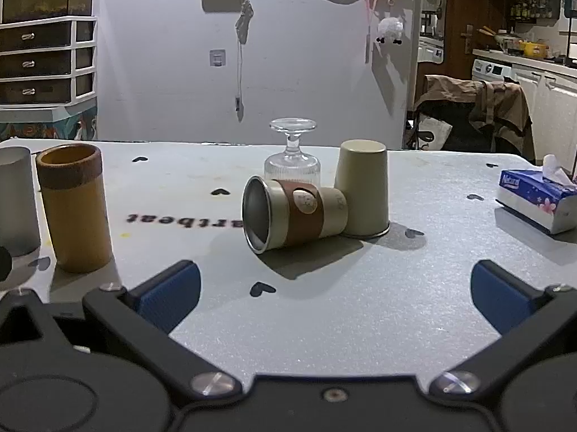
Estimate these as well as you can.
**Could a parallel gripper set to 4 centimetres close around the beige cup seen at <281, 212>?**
No.

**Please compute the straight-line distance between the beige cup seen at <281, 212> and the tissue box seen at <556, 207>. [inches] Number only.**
13.5

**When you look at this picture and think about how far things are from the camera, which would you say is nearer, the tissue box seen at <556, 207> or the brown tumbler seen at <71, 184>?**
brown tumbler

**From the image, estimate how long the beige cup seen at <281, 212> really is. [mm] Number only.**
118

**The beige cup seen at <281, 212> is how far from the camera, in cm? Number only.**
41.3

